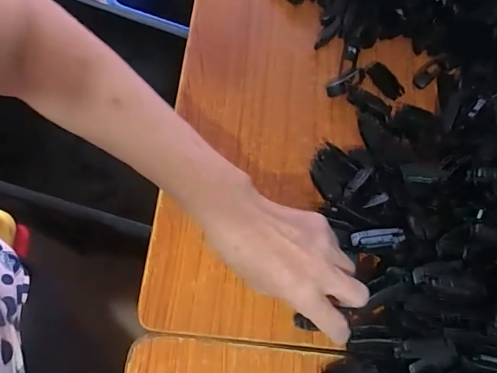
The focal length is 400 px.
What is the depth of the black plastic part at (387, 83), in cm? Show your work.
Endpoints: (369, 64), (400, 96)
Physical span ~ 5.3 cm
Span in pixels = sqrt((400 - 369)**2 + (96 - 64)**2) = 45 px
Distance from the camera = focal length * physical span / span in pixels = 400 * 5.3 / 45 = 47.1 cm
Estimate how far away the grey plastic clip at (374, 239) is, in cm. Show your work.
Endpoints: (350, 241), (405, 235)
Physical span ~ 5.0 cm
Span in pixels = sqrt((405 - 350)**2 + (241 - 235)**2) = 55 px
Distance from the camera = focal length * physical span / span in pixels = 400 * 5.0 / 55 = 36.4 cm
